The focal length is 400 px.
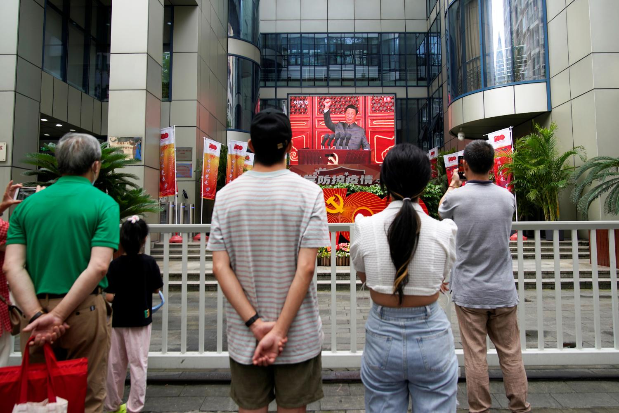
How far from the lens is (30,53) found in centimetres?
1151

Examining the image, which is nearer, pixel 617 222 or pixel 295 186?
pixel 295 186

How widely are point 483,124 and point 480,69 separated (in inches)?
88.3

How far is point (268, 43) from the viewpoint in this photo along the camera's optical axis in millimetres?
29547

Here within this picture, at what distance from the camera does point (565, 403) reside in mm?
3090

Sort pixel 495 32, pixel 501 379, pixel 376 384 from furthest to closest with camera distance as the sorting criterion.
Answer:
pixel 495 32 > pixel 501 379 > pixel 376 384

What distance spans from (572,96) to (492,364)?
13108 millimetres

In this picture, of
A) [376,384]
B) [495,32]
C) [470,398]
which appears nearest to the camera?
[376,384]

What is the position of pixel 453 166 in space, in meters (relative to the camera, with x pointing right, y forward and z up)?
(6.43, 18.03, 1.78)

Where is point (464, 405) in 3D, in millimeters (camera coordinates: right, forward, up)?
(1197, 3113, -1535)

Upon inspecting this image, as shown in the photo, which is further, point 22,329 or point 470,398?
point 470,398

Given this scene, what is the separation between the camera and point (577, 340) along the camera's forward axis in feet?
12.3

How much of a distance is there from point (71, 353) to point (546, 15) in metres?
17.7

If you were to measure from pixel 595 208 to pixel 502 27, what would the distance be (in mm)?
7933

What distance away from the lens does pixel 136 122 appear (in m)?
11.9

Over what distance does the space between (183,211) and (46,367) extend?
14.7 metres

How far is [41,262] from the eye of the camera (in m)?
2.08

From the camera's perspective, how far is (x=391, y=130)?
27.2 metres

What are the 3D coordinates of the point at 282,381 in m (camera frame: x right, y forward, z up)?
(-0.12, 1.80, -0.78)

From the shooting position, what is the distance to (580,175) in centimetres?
1164

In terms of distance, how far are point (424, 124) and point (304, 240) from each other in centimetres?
2859

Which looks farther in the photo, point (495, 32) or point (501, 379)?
point (495, 32)

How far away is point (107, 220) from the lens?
2.11 meters
